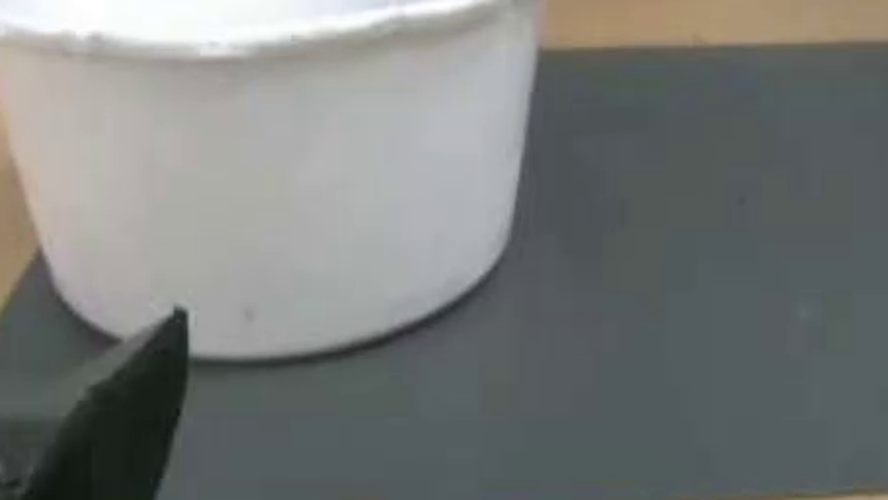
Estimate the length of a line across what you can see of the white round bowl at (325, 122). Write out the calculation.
True span ~ 18.3 cm
Edge pixels: (4, 131), (527, 117)
Span in the image = sqrt((527 - 4)**2 + (131 - 117)**2) = 523 px
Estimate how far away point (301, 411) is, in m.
0.323
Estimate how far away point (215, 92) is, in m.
0.286
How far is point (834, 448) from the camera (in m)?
0.301
